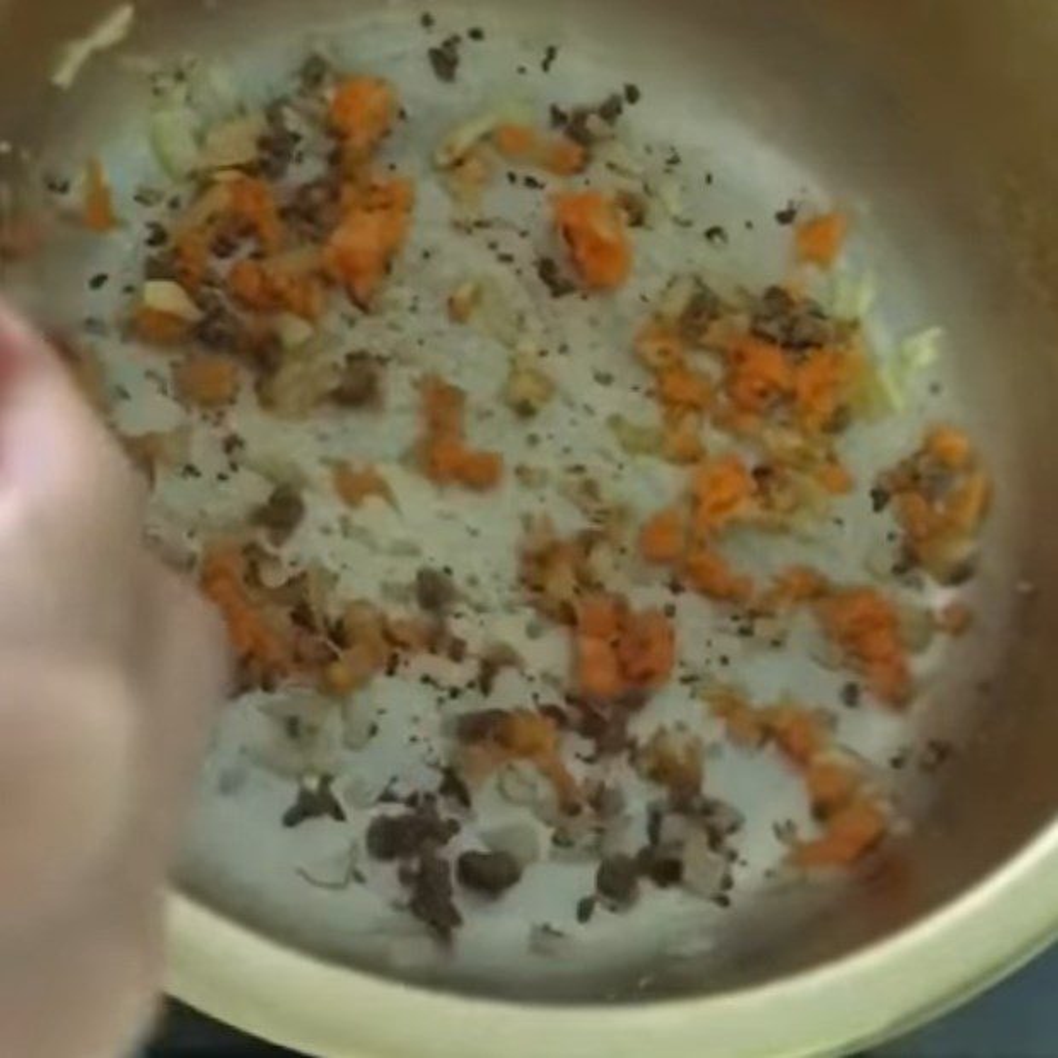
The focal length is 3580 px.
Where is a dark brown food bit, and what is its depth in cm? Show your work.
Position in the image: (408, 833)
Edge pixels: (367, 843), (456, 823)
Size in pixels = sqrt((456 - 367)^2 + (843 - 823)^2) = 91 px
True size ≈ 1.6 cm
Distance from the camera = focal length * true size / size in pixels = 3580 * 1.6 / 91 = 62.9 cm
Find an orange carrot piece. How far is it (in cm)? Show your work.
Position in the image: (371, 238)
Edge pixels: (347, 289), (396, 178)
Size in pixels = sqrt((396 - 347)^2 + (289 - 178)^2) = 121 px
True size ≈ 2.3 cm
Distance from the camera = focal length * true size / size in pixels = 3580 * 2.3 / 121 = 68.0 cm
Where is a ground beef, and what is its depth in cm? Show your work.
Position in the image: (488, 871)
Edge pixels: (456, 869), (521, 874)
Size in pixels = sqrt((521 - 456)^2 + (874 - 869)^2) = 65 px
True size ≈ 1.2 cm
Distance from the camera = focal length * true size / size in pixels = 3580 * 1.2 / 65 = 66.1 cm
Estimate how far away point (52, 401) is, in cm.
42.5
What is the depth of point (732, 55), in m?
0.703
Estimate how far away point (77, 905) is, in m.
0.419
